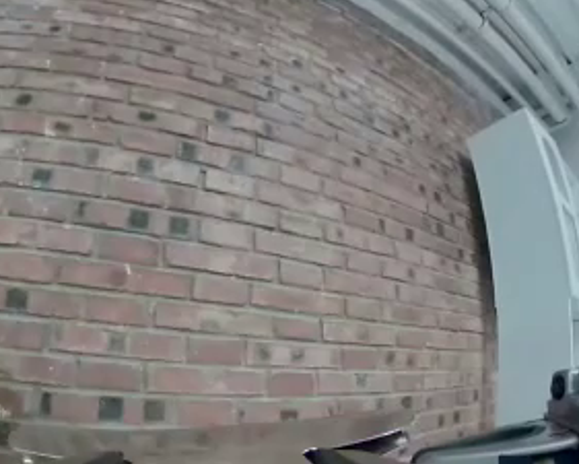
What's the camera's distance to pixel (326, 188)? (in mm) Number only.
861
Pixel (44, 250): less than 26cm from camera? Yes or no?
No.
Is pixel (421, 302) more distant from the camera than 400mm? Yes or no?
Yes.
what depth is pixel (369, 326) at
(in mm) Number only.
787
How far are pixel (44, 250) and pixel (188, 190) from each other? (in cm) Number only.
31.4
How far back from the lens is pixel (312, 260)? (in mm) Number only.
755
